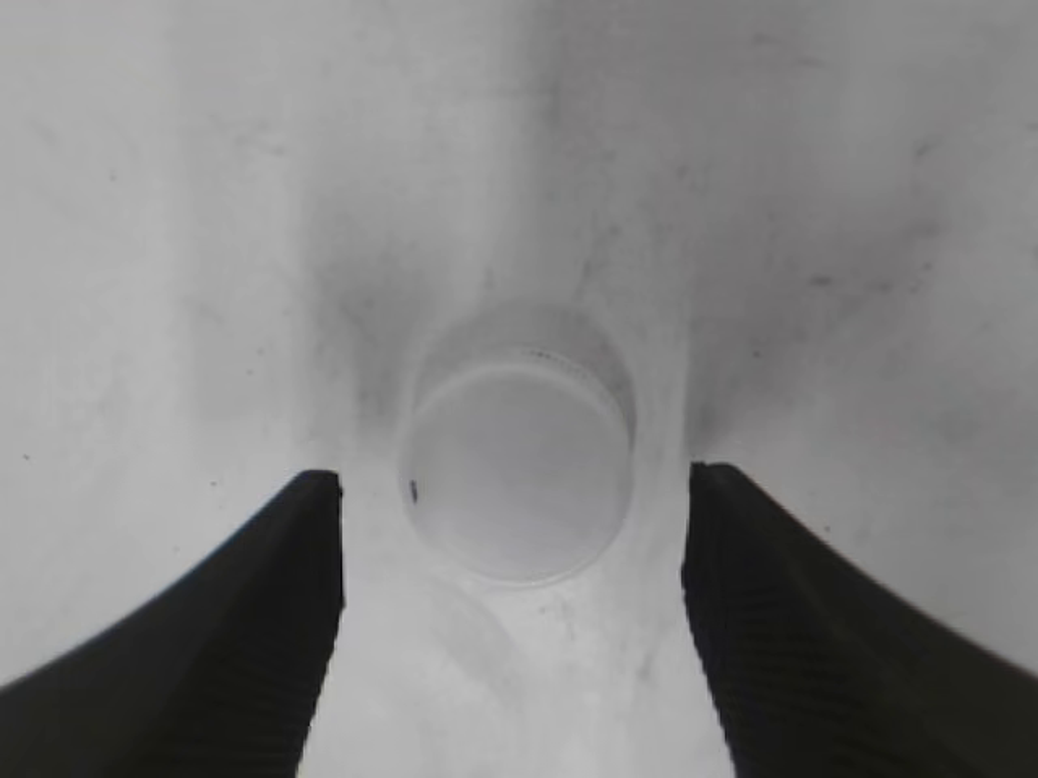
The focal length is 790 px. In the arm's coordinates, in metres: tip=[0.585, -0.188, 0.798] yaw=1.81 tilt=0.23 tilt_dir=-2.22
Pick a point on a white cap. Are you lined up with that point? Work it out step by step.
White cap: pixel (514, 472)
Going straight down, the gripper lands at: (529, 478)
Gap right in the image ≈ -0.003 m
Gap up in the image ≈ 0.001 m
Image right, in the arm's axes = (cos(yaw), sin(yaw)) = (cos(1.81), sin(1.81)) = (-0.237, 0.972)
Image up, in the arm's axes = (-sin(yaw), cos(yaw)) = (-0.972, -0.237)
Move = gap right × image right + gap up × image up = -0.003 × (-0.237, 0.972) + 0.001 × (-0.972, -0.237) = (0.000, -0.003) m
Target = tip + move = (0.585, -0.188) + (0.000, -0.003) = (0.585, -0.191) m
Distance to move = √(0.000² + (-0.003)²) = 0.003 m
Lined up (within 0.02 m)? 0.003 < 0.02, so yes
